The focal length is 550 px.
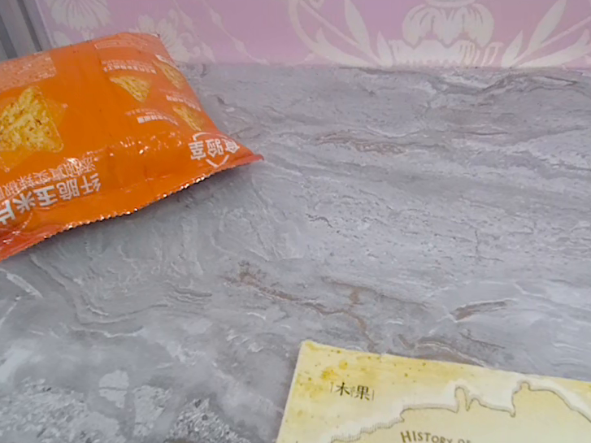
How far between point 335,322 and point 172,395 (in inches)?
2.73

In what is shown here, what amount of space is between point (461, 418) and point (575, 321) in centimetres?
7.1

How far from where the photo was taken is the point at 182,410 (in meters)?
0.198

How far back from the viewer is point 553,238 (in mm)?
251

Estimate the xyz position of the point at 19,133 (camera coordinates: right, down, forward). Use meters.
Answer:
(-0.128, -0.036, 0.275)

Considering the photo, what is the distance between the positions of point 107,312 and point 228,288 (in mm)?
52

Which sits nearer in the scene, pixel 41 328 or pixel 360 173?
pixel 41 328

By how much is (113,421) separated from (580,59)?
1.278ft

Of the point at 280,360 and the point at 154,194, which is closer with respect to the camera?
the point at 280,360

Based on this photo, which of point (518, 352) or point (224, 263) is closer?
point (518, 352)

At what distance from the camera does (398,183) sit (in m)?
0.293

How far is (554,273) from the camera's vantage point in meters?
0.233

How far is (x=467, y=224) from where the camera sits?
26.3cm

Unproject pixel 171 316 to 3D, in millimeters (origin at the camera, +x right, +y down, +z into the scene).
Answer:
(-51, 39, 233)

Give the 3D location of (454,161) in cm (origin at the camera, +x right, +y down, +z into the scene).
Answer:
(8.8, -2.9, 30.4)

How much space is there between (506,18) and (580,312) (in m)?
0.251

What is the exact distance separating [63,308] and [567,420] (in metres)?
0.206

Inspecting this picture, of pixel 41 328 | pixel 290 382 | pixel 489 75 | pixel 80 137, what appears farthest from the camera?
pixel 489 75

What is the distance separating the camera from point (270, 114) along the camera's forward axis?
35.6cm

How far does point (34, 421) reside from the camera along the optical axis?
0.654ft

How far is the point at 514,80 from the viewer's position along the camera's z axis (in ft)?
1.208

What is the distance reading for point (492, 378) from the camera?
0.189 m

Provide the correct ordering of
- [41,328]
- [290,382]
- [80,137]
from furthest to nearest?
[80,137]
[41,328]
[290,382]
